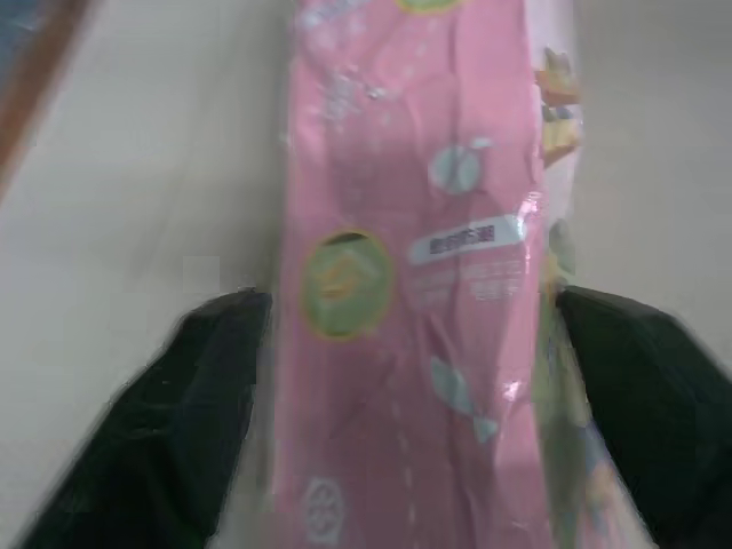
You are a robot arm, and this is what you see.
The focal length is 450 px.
Could you estimate how far the spot at (371,430) is from the camera, in millimeters? Answer: 87 millimeters
Give me the range from the camera to the pink packet @ (413,285). [millimeters] Answer: 87 millimeters
Guess how far the spot at (515,168) is from the lens. [millimeters] Answer: 86 millimeters
Compared with the spot at (151,273), is the spot at (361,429) closer to the camera? True or false? Answer: true
Work out how far the spot at (491,162) is from the camera's viewpoint. [millimeters] Answer: 87 millimeters
How far does the pink packet @ (413,285) sit from the spot at (342,484), in millimeters? Answer: 41 millimeters
Give the depth of the spot at (342,484) relative to the camera. [millimeters] Answer: 88 millimeters
What's the spatial distance between the spot at (371,430) and the spot at (361,429), in millimeters? Answer: 2 millimeters
